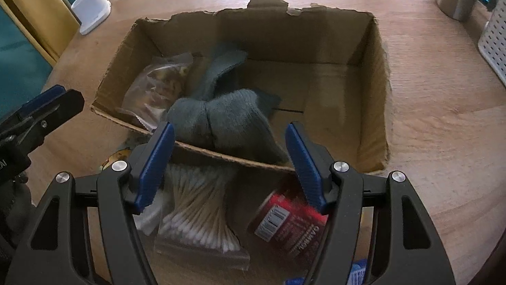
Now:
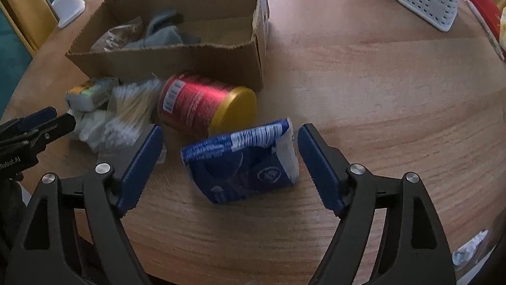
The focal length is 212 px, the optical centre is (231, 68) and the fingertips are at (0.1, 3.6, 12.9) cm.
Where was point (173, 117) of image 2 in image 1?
[268, 244]
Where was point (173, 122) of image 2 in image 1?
[265, 245]
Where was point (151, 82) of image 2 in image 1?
[222, 171]
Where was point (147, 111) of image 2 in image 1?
[219, 210]
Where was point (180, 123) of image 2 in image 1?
[278, 250]
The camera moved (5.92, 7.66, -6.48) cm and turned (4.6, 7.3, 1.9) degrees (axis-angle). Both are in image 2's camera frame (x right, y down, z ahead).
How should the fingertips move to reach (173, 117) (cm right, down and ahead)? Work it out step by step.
In image 1: (268, 244)
Lens distortion: too large to triangulate
Depth ≈ 15.4 cm
Right of the camera ≈ -4.4 cm
Down from the camera ≈ 3.8 cm
Offset = (right, down, depth) − fingertips = (-4.4, 3.8, 15.4) − (0.1, 3.6, 12.9) = (-4.5, 0.2, 2.5) cm
Between the fingers? no
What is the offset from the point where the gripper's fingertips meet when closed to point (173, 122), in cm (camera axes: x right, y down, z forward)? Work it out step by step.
In image 1: (265, 245)
Lens distortion: too large to triangulate
Depth ≈ 15.5 cm
Right of the camera ≈ -4.5 cm
Down from the camera ≈ 4.2 cm
Offset = (right, down, depth) − fingertips = (-4.5, 4.2, 15.5) − (0.1, 3.6, 12.9) = (-4.6, 0.6, 2.6) cm
Between the fingers? no
